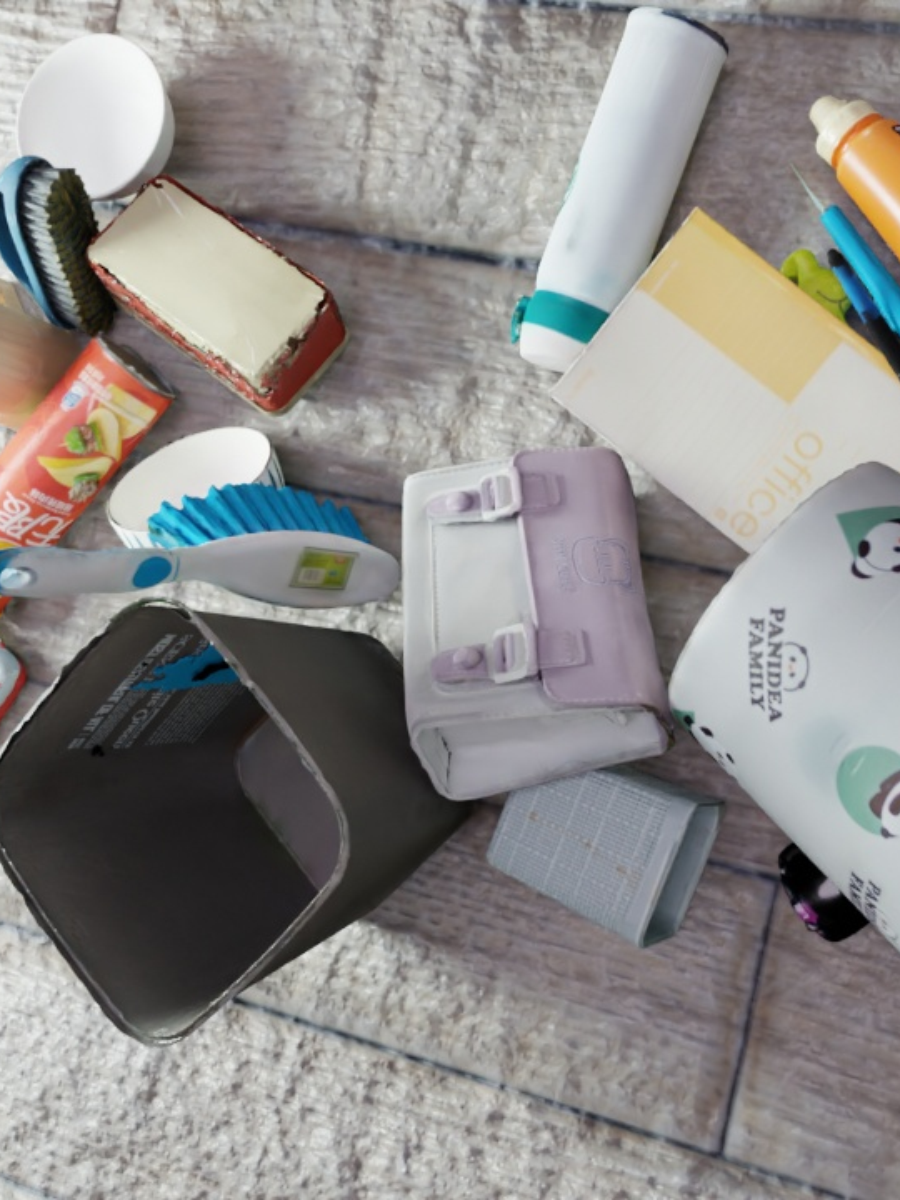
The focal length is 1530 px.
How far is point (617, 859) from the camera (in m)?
0.875
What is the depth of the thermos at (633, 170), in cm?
96.1
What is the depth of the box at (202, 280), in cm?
102.4
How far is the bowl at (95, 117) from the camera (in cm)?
107.7
